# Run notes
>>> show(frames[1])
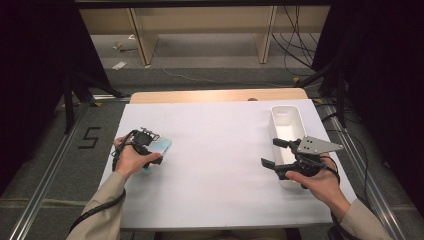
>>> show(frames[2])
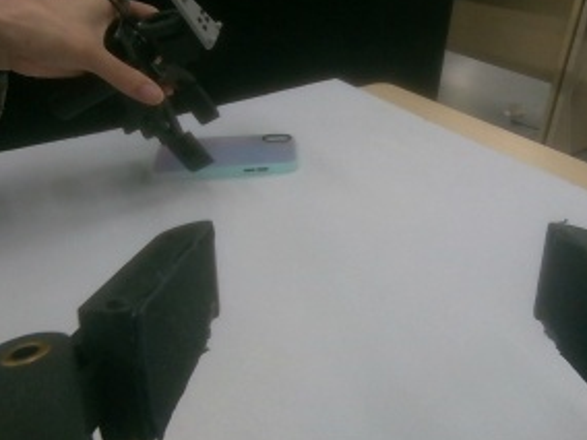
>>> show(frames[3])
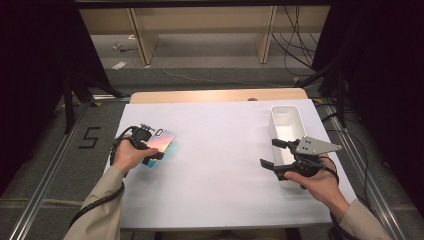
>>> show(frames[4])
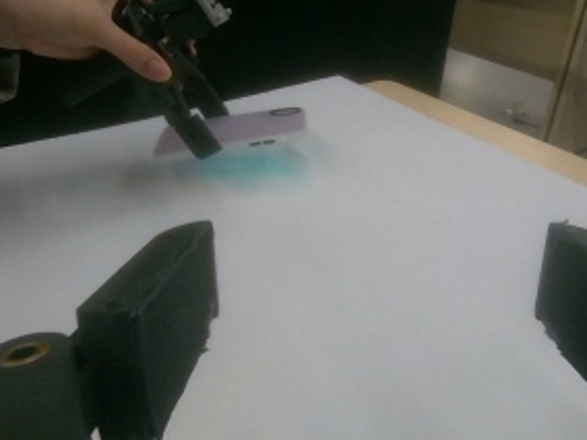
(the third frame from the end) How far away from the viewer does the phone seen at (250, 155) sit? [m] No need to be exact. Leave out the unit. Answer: 0.47
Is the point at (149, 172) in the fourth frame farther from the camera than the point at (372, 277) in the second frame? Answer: Yes.
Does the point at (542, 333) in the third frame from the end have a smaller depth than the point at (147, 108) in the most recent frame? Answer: Yes.
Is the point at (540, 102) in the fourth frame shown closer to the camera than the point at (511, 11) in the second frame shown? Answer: No.
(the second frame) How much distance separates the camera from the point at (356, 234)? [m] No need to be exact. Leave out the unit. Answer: 0.36
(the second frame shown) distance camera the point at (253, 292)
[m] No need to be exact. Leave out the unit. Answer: 0.32
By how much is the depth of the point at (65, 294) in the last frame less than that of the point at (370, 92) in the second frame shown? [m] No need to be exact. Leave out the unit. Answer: 0.35
